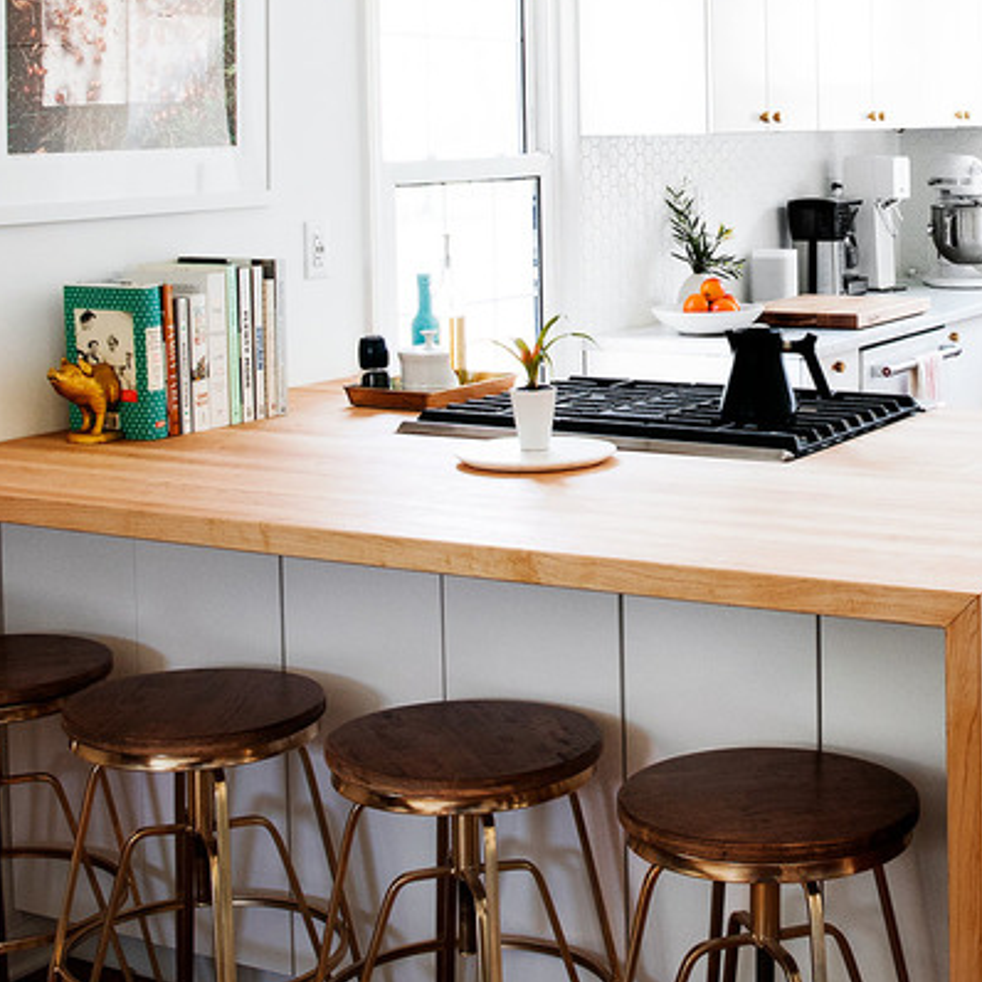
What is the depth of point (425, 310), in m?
4.207
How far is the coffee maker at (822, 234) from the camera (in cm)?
629.3
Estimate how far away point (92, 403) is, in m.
3.510
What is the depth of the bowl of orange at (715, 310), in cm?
534.0
